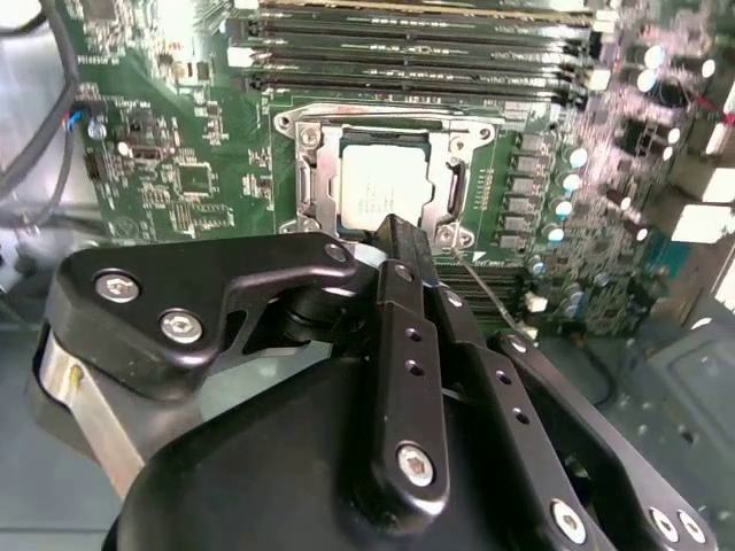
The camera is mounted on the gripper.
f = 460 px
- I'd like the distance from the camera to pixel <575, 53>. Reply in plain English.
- It's 19.0 cm away.
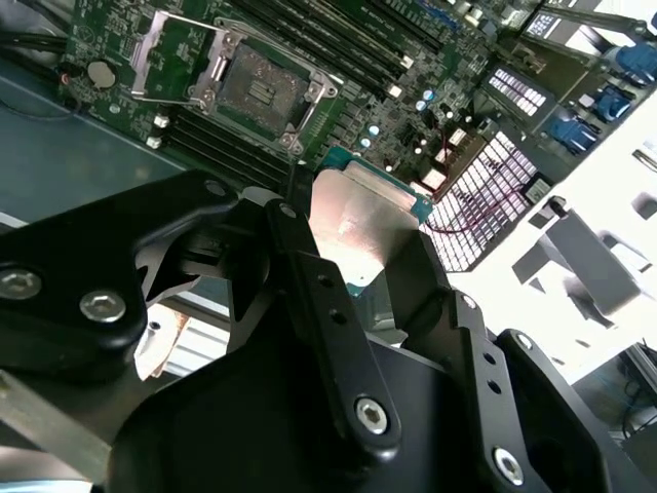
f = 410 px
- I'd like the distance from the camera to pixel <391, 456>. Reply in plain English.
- It's 5.9 cm away.
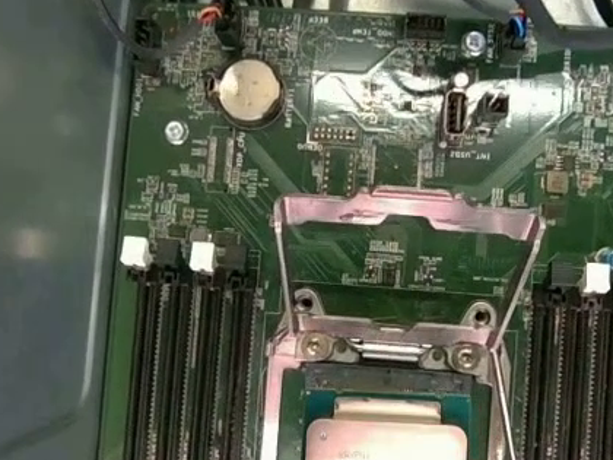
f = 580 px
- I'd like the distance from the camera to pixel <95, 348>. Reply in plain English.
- It's 18.5 cm away.
